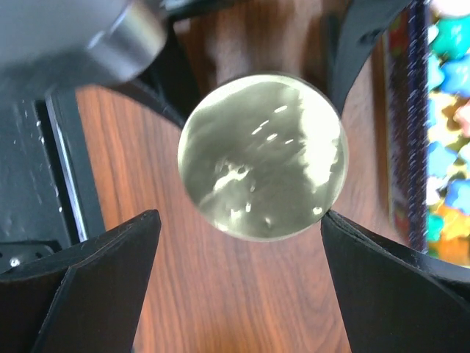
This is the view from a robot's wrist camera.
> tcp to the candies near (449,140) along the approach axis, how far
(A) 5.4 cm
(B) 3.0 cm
(A)
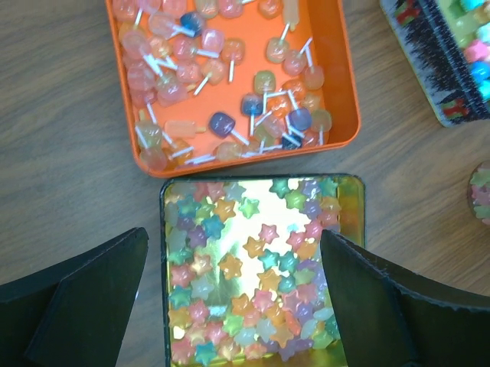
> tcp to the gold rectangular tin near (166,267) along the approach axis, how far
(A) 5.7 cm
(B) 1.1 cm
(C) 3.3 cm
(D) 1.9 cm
(C)
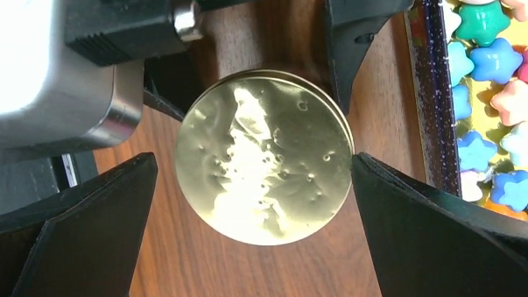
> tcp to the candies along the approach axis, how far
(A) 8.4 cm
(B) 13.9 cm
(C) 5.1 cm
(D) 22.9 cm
(C)
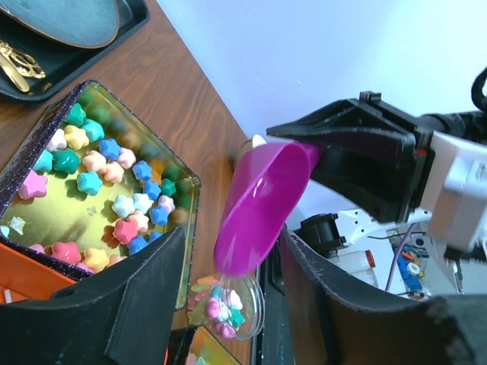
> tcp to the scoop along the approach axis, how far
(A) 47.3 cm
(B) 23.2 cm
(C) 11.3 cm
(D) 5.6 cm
(D)
